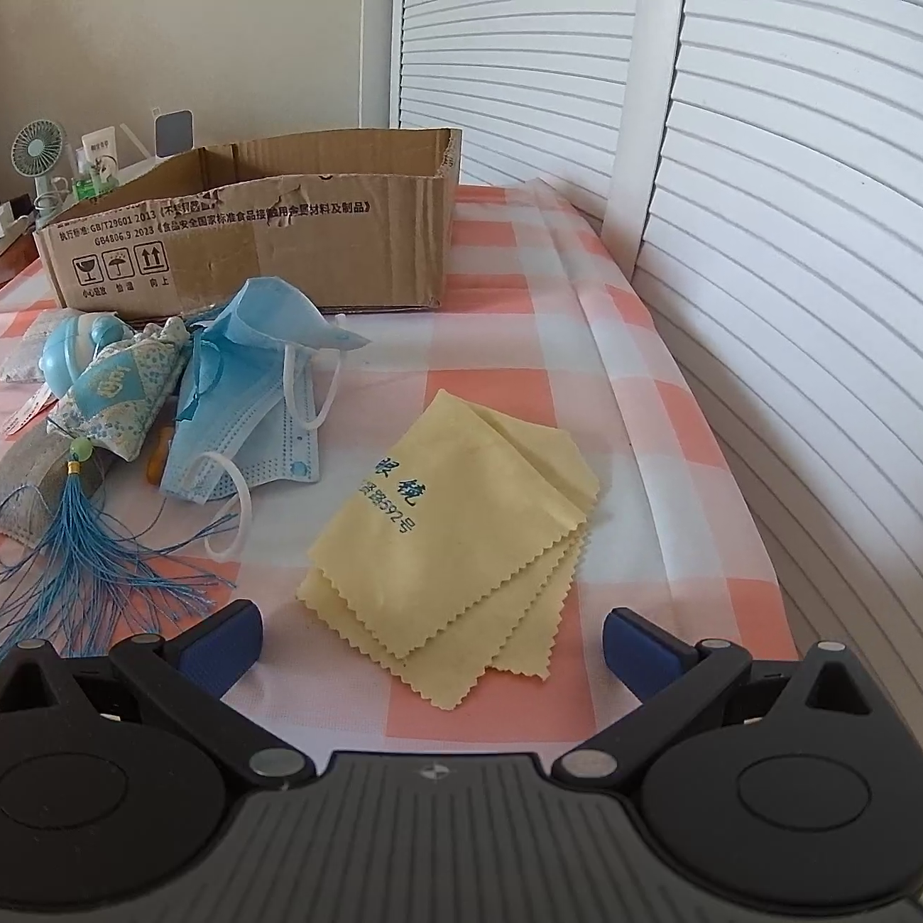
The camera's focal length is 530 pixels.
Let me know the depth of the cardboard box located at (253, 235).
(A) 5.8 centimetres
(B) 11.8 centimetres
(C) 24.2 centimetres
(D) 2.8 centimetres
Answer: C
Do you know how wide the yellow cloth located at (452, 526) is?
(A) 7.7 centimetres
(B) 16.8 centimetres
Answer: A
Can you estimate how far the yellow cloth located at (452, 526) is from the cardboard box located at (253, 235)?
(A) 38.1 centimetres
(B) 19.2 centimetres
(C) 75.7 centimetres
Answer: B
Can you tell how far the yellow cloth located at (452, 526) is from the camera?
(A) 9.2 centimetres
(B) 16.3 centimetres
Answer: B
